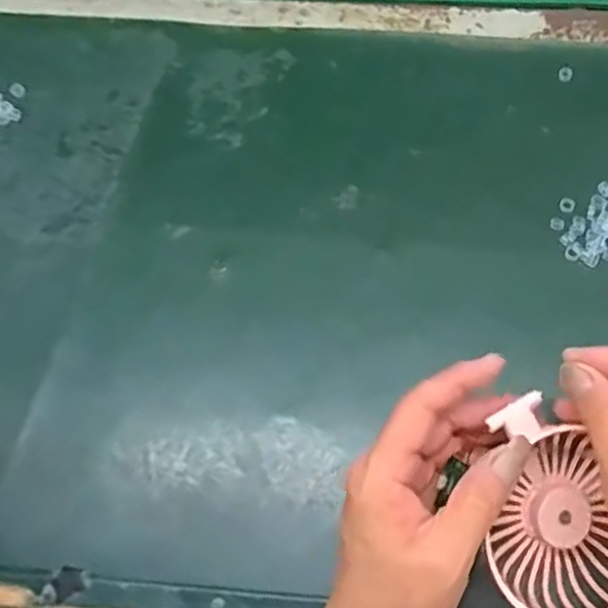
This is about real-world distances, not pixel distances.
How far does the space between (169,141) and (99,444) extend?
0.207 m

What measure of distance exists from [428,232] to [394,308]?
0.187 feet

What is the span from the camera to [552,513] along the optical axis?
32.4 cm

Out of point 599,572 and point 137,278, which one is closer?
point 599,572

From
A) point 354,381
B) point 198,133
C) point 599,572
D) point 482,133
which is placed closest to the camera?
point 599,572

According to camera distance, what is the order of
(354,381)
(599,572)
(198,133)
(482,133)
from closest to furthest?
1. (599,572)
2. (354,381)
3. (482,133)
4. (198,133)

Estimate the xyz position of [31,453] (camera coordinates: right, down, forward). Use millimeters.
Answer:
(-146, 80, 443)

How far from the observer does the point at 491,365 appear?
31.1 centimetres

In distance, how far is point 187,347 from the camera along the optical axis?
44.0cm

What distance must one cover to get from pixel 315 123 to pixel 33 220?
7.80 inches

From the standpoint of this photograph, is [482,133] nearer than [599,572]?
No

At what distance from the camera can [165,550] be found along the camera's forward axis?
0.397 meters

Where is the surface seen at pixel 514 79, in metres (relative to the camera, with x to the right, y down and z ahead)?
(0.153, -0.165, 0.462)

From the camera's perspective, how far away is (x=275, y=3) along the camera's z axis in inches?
21.55

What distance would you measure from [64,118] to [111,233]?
4.32 inches

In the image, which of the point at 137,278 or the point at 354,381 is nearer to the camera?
the point at 354,381

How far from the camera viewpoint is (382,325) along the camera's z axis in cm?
41.4

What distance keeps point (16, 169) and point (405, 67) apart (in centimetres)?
28.4

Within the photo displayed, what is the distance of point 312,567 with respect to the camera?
1.229 feet

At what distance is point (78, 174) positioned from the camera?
1.680ft

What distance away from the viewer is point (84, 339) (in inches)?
18.02

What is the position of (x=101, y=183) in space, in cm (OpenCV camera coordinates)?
(-13.4, -8.7, 50.5)

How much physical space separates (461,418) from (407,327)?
0.094m
